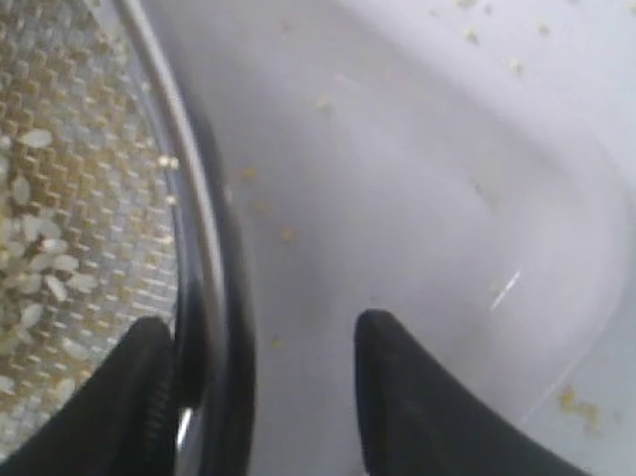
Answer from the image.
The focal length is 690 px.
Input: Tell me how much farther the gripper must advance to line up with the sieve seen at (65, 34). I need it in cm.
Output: Something like 2.5 centimeters.
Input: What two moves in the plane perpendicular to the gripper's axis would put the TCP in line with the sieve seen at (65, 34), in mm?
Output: It's 32 millimeters left and 59 millimeters up.
